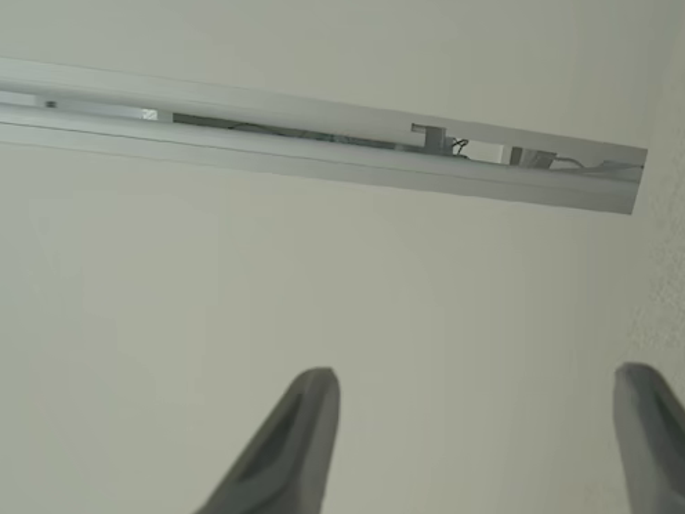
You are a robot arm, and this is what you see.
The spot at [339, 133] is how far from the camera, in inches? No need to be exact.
approximately 28 in

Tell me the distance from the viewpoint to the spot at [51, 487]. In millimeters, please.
approximately 845 mm

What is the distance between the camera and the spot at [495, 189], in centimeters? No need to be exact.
approximately 72 cm

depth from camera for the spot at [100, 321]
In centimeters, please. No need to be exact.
approximately 79 cm

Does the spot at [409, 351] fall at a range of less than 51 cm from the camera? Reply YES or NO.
NO

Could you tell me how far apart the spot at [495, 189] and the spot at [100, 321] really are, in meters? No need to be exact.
approximately 0.44 m

